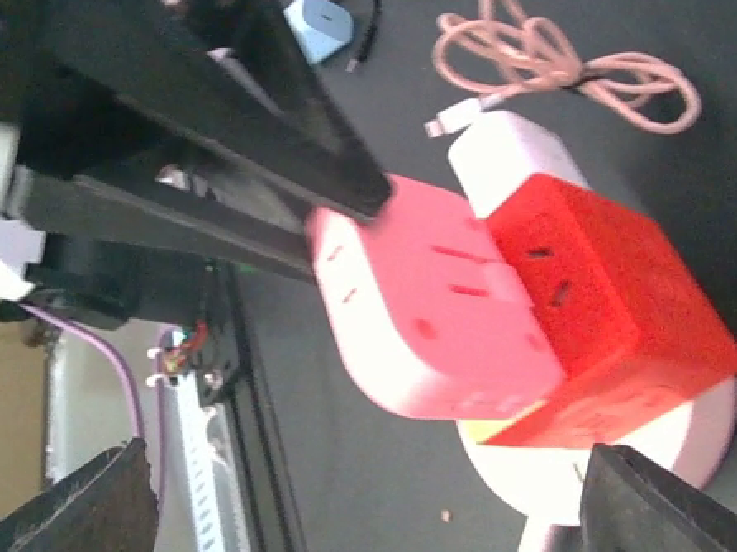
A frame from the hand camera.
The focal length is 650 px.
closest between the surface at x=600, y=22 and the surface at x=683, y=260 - The surface at x=683, y=260.
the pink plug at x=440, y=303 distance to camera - 0.149 m.
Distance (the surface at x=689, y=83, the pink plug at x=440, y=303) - 0.163 m.
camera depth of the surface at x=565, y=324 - 0.166 m.
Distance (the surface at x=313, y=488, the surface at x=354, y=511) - 0.043 m.
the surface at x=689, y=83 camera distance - 0.245 m.
